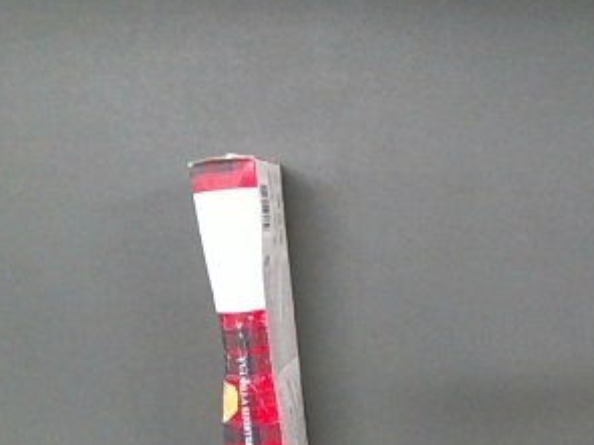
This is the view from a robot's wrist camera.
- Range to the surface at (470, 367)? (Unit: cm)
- 51.9 cm
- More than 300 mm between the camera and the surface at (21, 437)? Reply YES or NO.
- YES
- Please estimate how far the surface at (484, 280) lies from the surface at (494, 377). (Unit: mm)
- 68 mm
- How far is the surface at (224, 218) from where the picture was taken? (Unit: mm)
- 472 mm
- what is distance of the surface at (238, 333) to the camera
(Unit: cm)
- 48.7 cm
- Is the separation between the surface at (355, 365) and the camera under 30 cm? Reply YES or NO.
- NO
